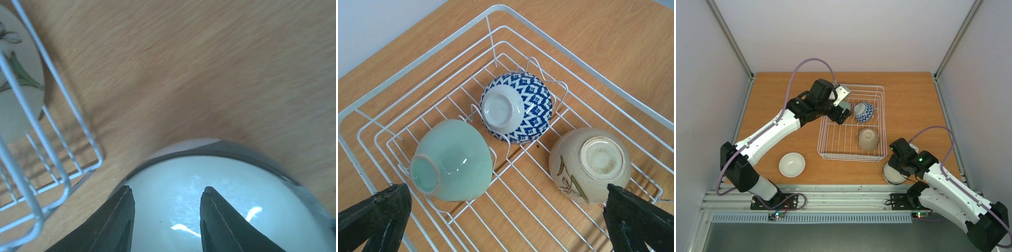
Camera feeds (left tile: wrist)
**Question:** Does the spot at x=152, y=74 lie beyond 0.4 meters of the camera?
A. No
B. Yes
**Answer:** A

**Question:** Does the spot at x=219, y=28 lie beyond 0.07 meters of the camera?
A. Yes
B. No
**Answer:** A

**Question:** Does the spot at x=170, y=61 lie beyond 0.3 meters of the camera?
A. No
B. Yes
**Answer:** A

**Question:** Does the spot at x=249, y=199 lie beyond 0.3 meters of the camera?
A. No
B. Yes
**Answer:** A

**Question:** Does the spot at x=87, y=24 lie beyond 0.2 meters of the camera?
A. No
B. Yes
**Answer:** A

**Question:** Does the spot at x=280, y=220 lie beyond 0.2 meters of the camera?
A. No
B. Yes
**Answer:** A

